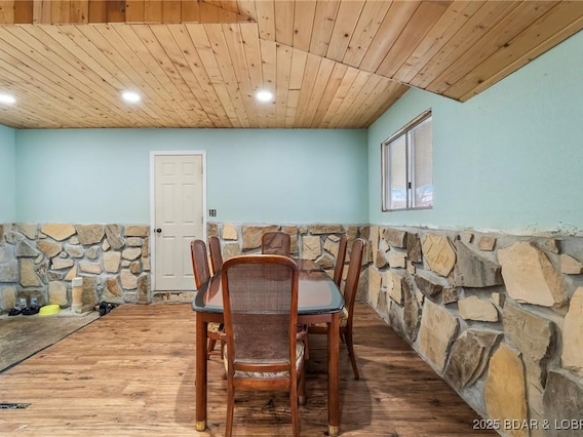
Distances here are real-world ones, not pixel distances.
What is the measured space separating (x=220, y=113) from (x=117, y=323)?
2.67 m

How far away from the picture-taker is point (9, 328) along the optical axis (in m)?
3.46

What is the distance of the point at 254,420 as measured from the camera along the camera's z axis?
1846 millimetres

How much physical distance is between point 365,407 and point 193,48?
265cm

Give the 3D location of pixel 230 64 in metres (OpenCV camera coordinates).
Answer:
(-0.48, -1.20, 2.44)

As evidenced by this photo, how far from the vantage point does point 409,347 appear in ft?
9.24

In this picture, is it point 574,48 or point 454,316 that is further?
point 454,316

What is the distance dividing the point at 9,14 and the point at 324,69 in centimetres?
208

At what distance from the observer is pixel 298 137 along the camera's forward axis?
14.3 feet

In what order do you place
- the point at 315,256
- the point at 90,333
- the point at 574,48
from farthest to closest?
the point at 315,256, the point at 90,333, the point at 574,48

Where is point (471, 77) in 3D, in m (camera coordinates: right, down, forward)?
(1.03, -0.80, 1.79)

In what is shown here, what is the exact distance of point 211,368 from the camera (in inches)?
97.2

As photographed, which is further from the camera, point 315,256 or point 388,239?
point 315,256

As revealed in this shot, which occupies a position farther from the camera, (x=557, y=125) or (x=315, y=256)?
(x=315, y=256)

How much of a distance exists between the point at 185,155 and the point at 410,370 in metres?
3.69

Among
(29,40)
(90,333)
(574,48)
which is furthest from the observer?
(90,333)

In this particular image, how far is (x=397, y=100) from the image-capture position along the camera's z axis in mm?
3261

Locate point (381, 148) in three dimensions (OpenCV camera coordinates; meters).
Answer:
(1.11, -0.87, 3.86)

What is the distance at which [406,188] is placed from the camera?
324 cm

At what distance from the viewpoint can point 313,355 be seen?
267 centimetres

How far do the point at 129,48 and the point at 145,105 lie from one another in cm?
128

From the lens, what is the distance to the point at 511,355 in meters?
1.60

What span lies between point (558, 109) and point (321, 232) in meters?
3.13
